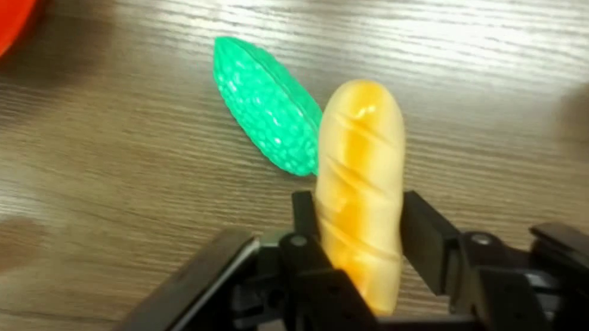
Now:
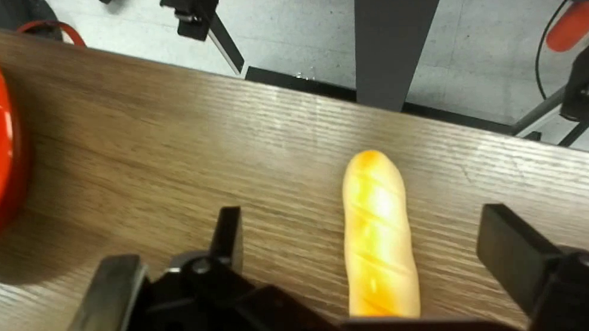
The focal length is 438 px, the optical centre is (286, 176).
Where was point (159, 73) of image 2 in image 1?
out of view
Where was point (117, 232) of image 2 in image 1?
[147, 30]
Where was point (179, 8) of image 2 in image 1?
out of view
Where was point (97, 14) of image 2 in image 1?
out of view
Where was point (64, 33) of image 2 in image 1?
out of view
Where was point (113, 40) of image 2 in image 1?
out of view
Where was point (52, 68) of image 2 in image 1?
out of view
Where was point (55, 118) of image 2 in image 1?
out of view
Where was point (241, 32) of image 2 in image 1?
out of view
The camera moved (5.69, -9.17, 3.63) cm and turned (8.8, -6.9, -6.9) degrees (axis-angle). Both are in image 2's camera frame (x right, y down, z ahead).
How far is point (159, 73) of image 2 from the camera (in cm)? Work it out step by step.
Same point in image 1: out of view, so can't triangulate
Depth by eye ≈ 27.3 cm
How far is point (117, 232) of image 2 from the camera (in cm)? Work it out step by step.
Same point in image 1: (147, 30)
Lens distortion: small
Without the rotation = (147, 30) rotated by (-8.8, 6.9, 6.9) degrees = (221, 93)
Parallax in y = 93 − 232 = -139 px
Pixels from centre = 93 − 176 = -83 px
Depth = (focal length × move down − pixels from centre × move ahead) / parallax = (438 × (-9.17) − (-83) × 3.63) / (-139) = (-4016.46 − (-301.29)) / (-139) = -3715.17 / (-139) = 26.7 cm
